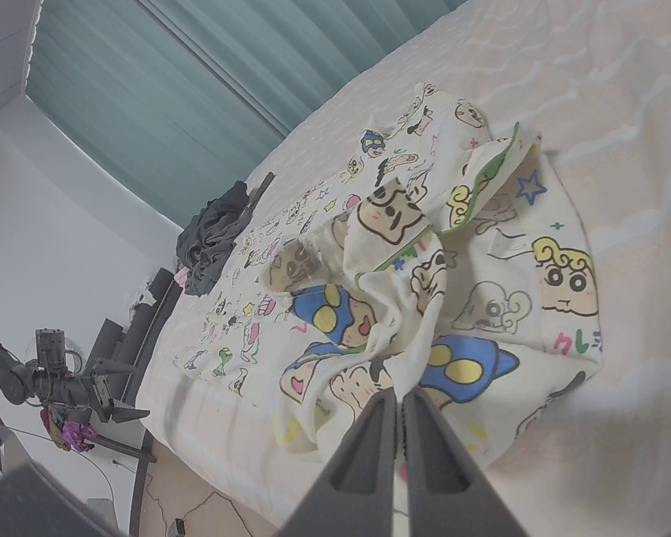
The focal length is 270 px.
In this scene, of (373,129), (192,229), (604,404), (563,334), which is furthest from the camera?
(192,229)

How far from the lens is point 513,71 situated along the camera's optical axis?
223 mm

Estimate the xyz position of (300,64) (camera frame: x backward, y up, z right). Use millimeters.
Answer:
(-1316, 1162, -253)

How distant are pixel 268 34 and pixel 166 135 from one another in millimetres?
1117

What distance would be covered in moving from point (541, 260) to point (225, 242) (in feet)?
2.495

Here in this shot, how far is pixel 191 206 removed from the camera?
2.378 m

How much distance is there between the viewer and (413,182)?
21.7 cm

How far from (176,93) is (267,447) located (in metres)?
2.140

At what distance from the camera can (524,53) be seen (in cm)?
22.3

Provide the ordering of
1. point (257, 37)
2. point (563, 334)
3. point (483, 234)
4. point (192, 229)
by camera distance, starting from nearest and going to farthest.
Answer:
1. point (563, 334)
2. point (483, 234)
3. point (192, 229)
4. point (257, 37)

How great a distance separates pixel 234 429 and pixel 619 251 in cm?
36.3

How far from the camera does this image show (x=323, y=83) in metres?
1.390

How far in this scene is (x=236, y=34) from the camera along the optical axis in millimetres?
1212

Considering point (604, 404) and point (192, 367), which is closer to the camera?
point (604, 404)

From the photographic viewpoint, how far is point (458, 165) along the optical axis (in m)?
0.180

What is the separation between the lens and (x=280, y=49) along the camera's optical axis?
4.136 feet

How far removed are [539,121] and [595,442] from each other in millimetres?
236

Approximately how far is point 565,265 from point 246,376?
11.58 inches

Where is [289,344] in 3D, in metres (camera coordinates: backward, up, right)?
(-0.240, -0.068, -0.042)

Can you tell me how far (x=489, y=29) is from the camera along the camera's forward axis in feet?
1.052

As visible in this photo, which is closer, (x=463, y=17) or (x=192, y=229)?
(x=463, y=17)

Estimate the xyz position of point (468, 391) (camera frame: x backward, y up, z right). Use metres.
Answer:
(-0.087, -0.047, 0.047)

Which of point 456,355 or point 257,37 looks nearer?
point 456,355
